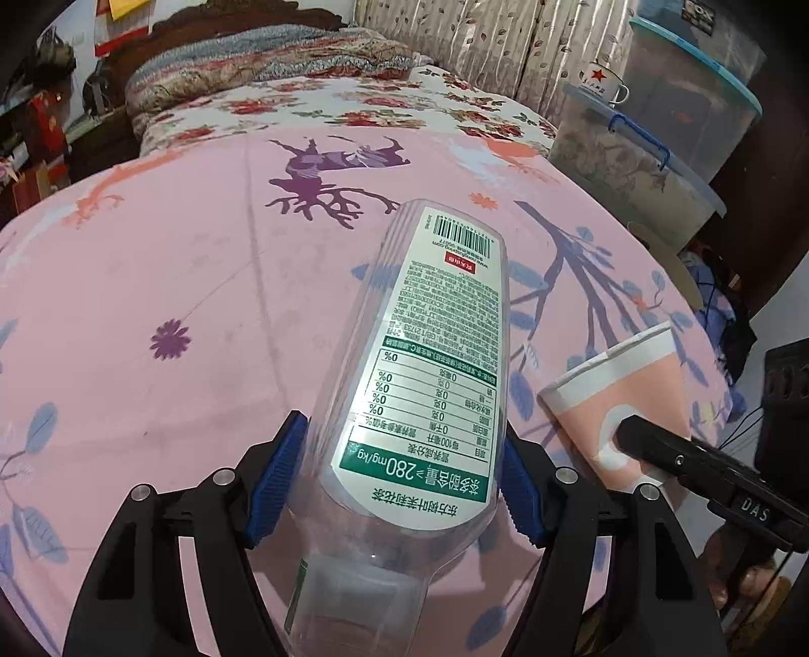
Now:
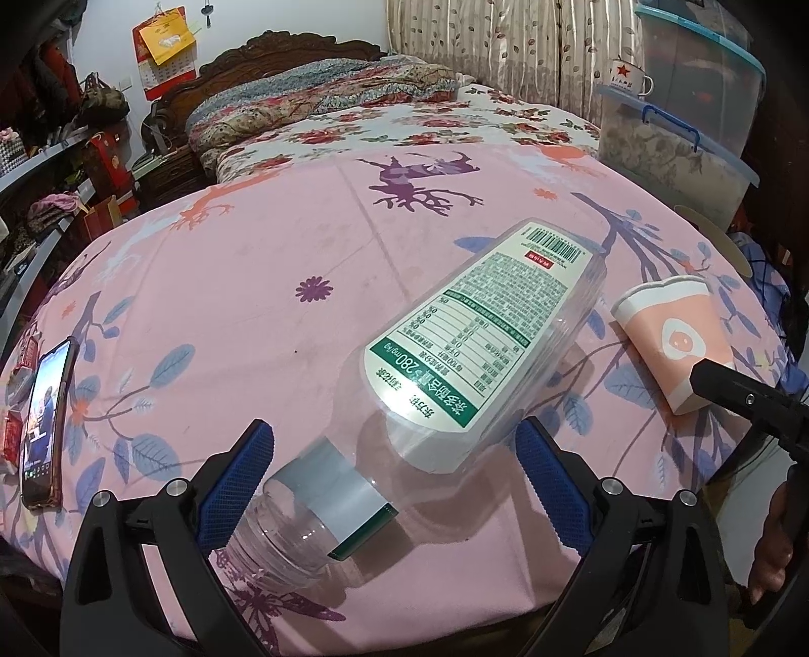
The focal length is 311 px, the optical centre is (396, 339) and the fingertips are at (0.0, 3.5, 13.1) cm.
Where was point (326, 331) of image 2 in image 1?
[177, 405]
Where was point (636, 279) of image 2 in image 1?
[582, 327]
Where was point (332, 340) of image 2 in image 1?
[182, 421]
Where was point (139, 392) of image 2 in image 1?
[19, 456]
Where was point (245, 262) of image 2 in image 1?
[110, 286]
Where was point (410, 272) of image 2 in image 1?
[285, 319]
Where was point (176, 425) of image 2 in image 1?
[54, 502]
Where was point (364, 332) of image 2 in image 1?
[220, 410]
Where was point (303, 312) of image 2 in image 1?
[156, 373]
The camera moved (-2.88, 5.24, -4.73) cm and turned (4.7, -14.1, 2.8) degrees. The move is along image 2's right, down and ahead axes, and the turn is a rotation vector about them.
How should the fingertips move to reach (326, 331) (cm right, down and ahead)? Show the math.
Match in image 1: (177, 405)
Lens distortion: too large to triangulate
Depth ≈ 18.6 cm
Right of the camera = (x - centre x) * depth / focal length = (326 - 396) * 18.6 / 311 = -4.2 cm
Down from the camera = (y - centre y) * depth / focal length = (331 - 339) * 18.6 / 311 = -0.5 cm
Offset = (right, down, depth) - fingertips = (-4.2, -0.5, 18.6) - (0.0, 3.5, 13.1) = (-4.2, -4.0, 5.5) cm
Is that point where the fingertips would close? no
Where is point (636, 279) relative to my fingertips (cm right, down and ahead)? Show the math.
Match in image 1: (582, 327)
Lens distortion: too large to triangulate
Depth ≈ 21.6 cm
Right of the camera ≈ 21.8 cm
Down from the camera ≈ -5.5 cm
Offset = (right, down, depth) - fingertips = (21.8, -5.5, 21.6) - (0.0, 3.5, 13.1) = (21.8, -9.0, 8.5) cm
Is that point where the fingertips would close? no
